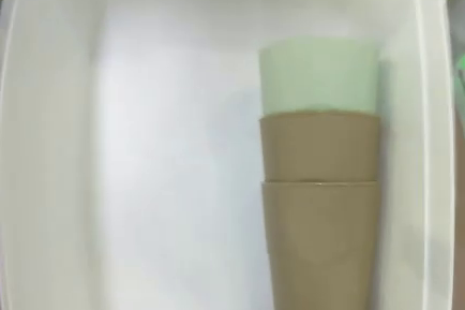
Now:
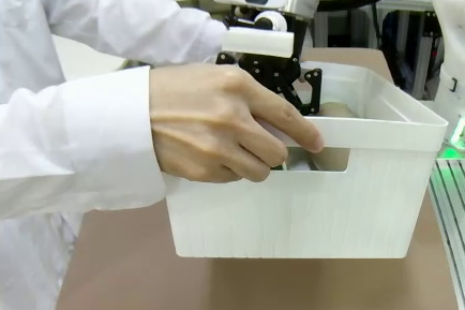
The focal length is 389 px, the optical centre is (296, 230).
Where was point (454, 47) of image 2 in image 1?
out of view
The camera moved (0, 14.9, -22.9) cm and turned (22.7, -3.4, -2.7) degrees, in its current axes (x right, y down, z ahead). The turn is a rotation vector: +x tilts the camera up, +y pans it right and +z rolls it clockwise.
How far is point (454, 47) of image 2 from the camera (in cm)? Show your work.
Same point in image 1: out of view, so can't triangulate
Depth: about 74.5 cm
